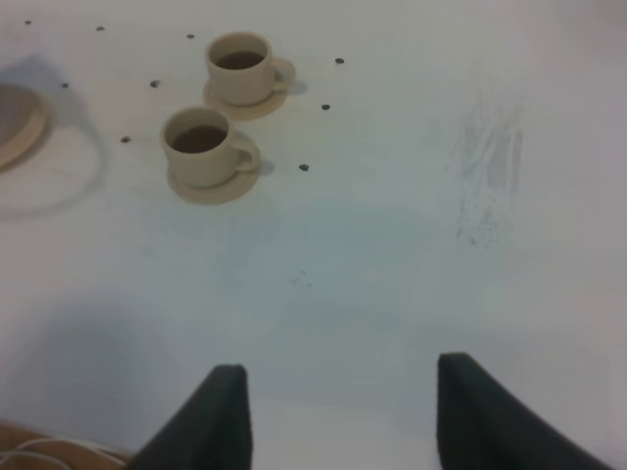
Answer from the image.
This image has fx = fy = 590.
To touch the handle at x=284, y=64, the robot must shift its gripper 3 cm left, 2 cm up and 44 cm forward.
